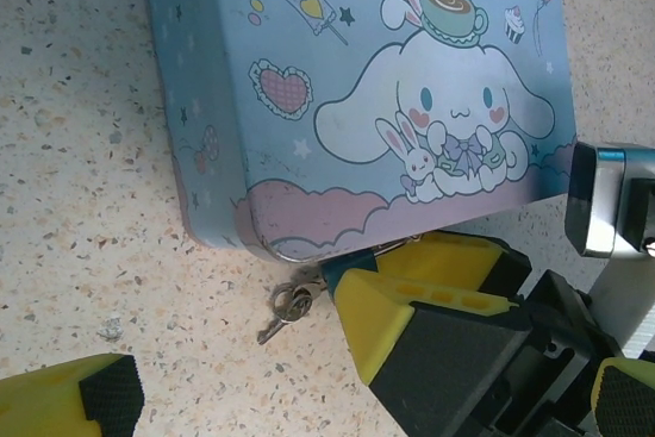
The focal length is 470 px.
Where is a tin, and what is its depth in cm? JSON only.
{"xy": [334, 44], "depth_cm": 14.9}
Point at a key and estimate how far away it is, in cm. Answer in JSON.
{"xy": [288, 306], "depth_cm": 21.1}
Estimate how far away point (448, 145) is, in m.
0.17
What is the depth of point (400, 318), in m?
0.15
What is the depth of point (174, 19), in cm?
15.6
